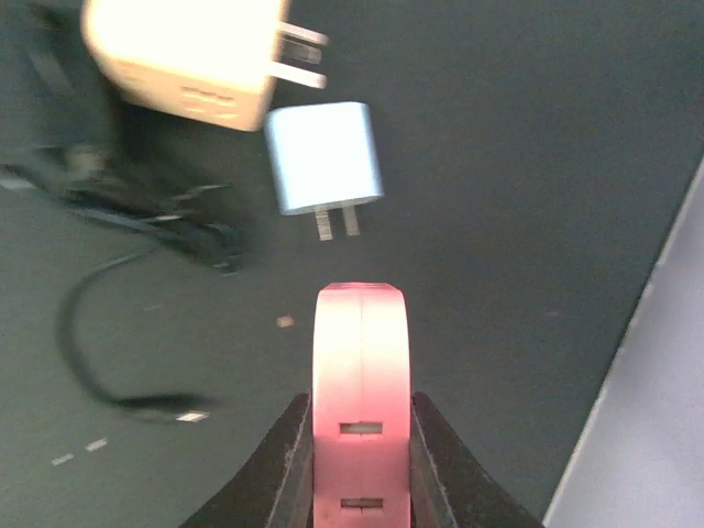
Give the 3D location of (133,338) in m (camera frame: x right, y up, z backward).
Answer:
(-0.090, -0.031, -0.181)

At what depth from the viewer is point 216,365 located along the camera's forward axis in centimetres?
19.0

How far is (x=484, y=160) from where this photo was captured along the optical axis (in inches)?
9.20

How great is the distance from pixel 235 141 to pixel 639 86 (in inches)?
9.97

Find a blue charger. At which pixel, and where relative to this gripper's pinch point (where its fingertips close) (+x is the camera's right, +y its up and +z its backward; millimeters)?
(326, 155), offset (-12, 79, -83)

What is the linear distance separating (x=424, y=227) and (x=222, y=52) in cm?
12.5

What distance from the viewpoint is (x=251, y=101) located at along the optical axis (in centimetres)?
15.7

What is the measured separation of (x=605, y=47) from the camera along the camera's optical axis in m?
0.262

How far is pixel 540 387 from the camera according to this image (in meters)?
0.240

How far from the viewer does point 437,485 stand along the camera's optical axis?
0.062 meters

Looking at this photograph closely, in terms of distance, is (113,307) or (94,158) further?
(113,307)

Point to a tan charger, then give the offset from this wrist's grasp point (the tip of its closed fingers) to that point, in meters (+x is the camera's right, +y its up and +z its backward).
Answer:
[182, 57], offset (-0.057, 0.101, -0.043)

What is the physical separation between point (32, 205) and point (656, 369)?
0.342 meters

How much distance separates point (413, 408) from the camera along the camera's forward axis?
0.085 m

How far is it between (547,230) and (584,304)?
1.96 inches

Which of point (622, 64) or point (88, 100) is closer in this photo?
point (88, 100)

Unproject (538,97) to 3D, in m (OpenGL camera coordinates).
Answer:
(0.110, 0.097, -0.246)

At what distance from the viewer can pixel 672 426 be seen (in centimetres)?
24.1

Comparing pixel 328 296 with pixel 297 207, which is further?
pixel 297 207
